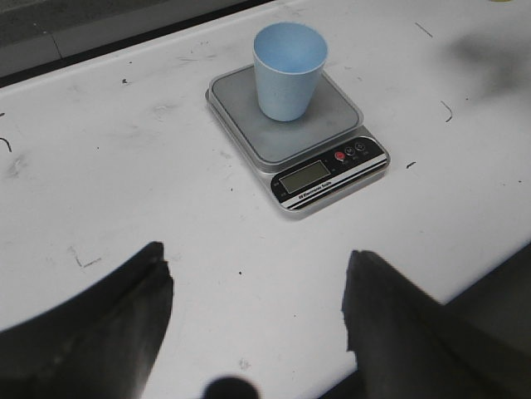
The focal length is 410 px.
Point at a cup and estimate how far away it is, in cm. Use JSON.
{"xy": [290, 51], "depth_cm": 43.3}
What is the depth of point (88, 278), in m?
0.39
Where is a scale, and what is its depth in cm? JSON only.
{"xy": [312, 160], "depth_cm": 45.2}
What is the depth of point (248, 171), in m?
0.46
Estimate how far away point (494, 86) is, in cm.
56.5
